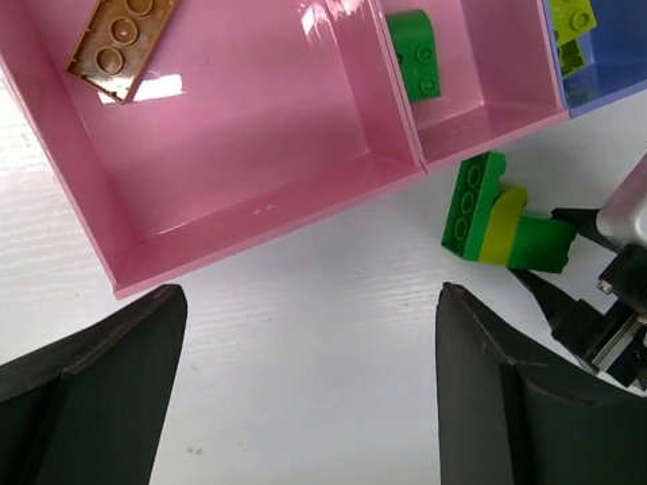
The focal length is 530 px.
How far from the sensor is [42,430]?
79 mm

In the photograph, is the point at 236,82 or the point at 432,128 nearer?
the point at 236,82

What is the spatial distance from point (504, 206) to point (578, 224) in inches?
1.86

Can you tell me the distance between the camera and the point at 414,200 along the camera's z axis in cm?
32.4

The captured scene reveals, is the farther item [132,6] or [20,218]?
[20,218]

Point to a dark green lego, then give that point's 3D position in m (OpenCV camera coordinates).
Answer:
(417,53), at (0.049, -0.099, 0.276)

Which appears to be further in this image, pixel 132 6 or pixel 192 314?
pixel 192 314

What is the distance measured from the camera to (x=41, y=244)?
0.286m

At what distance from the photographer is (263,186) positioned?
0.300m

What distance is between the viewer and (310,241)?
1.042 ft

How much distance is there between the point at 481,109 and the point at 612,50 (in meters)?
0.081

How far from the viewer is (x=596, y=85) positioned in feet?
0.896

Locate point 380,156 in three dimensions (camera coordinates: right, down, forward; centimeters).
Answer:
(3.1, -4.6, 28.8)

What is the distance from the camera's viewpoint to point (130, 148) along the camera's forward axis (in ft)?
0.918

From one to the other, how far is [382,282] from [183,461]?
0.566ft

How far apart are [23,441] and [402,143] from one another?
0.205 metres

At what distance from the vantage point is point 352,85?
0.290 m

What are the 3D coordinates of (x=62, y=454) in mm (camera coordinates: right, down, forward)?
(-43, 35, 85)
